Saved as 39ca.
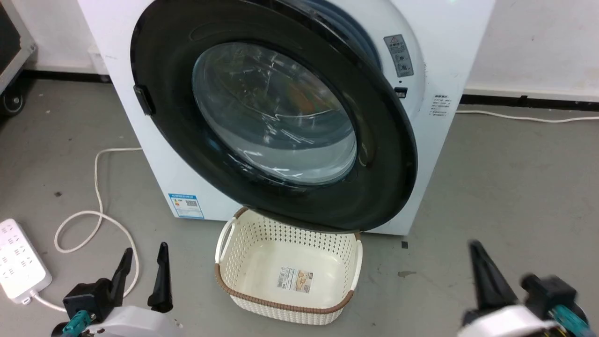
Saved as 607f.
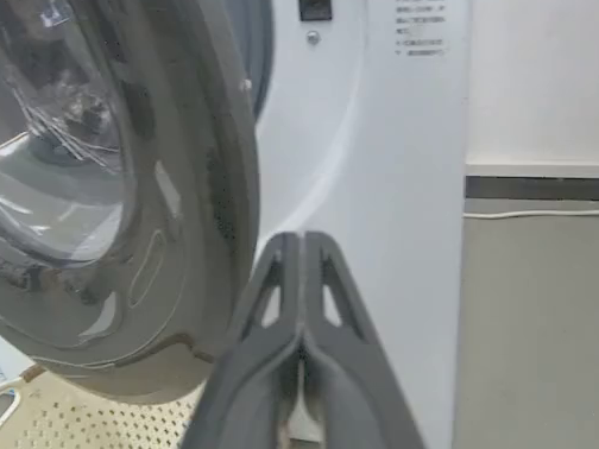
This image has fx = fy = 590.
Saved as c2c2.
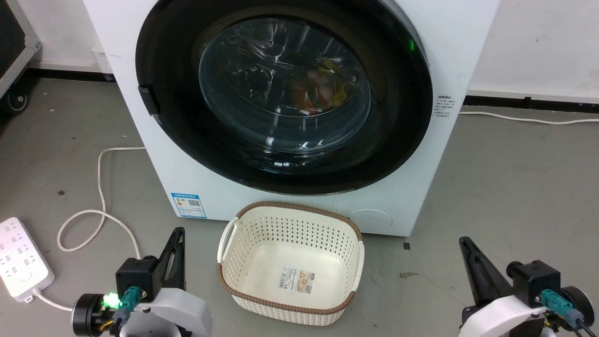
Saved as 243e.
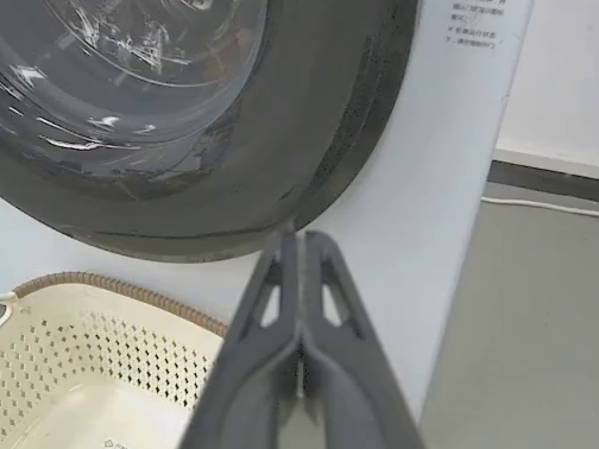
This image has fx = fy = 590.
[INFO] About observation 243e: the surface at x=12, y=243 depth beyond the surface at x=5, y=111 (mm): 148
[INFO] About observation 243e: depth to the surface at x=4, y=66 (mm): 502
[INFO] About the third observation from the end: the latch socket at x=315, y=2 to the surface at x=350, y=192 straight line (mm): 135
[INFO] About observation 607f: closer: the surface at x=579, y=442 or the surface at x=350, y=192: surface at x=350, y=192
